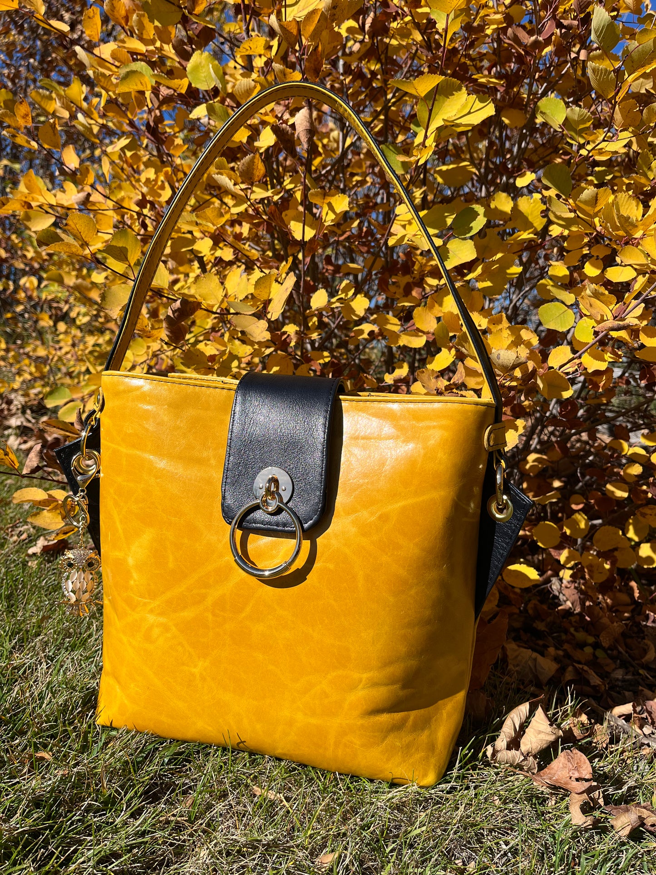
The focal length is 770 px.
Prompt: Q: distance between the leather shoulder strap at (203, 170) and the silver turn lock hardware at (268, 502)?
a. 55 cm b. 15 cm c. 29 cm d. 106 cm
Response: c

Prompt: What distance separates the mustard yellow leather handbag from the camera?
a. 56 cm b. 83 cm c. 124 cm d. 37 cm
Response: a

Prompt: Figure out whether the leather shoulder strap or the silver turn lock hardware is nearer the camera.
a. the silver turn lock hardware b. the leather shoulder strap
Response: a

